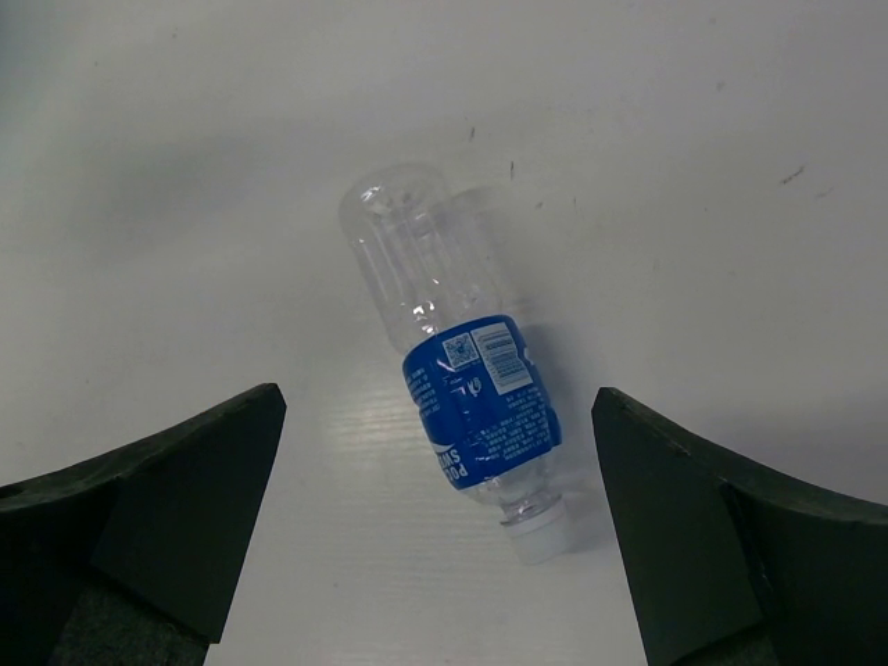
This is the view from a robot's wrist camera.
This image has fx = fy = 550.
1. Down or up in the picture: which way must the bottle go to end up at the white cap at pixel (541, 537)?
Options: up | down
down
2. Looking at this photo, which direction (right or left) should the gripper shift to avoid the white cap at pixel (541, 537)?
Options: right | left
left
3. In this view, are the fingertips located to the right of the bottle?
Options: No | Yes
No
